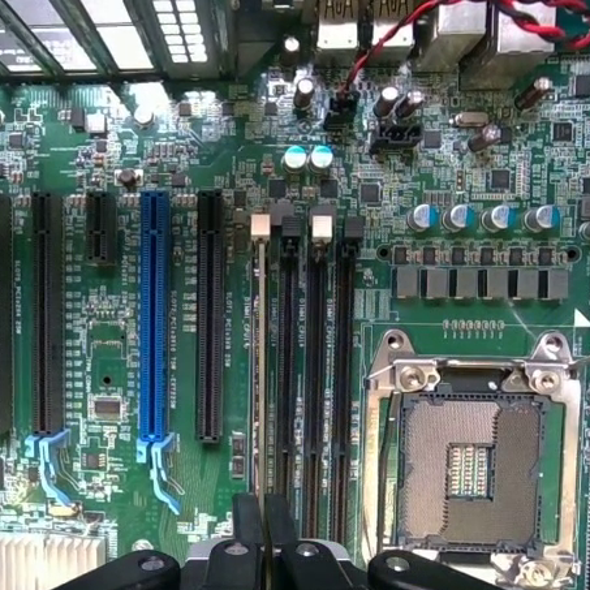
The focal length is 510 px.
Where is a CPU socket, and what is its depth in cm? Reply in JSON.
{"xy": [469, 469], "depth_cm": 18.6}
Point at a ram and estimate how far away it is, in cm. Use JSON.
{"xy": [258, 379], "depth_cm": 18.4}
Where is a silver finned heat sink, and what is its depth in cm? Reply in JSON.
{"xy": [39, 571], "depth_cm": 19.3}
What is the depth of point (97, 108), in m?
0.192
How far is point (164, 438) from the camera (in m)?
0.190
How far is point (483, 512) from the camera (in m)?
0.186
